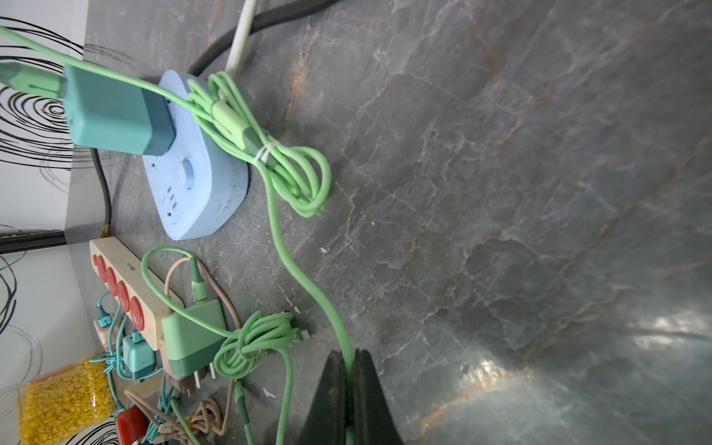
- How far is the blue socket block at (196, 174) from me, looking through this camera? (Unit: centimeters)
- I'd estimate 16 centimeters.
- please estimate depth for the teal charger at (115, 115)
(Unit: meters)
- 0.14 meters from the camera.
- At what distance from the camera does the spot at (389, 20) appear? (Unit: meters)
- Depth: 0.11 meters.
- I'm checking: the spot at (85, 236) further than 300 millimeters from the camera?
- yes
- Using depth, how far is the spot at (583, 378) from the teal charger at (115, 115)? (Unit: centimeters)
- About 25 centimeters, straight-line.
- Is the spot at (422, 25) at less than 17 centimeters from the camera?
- yes
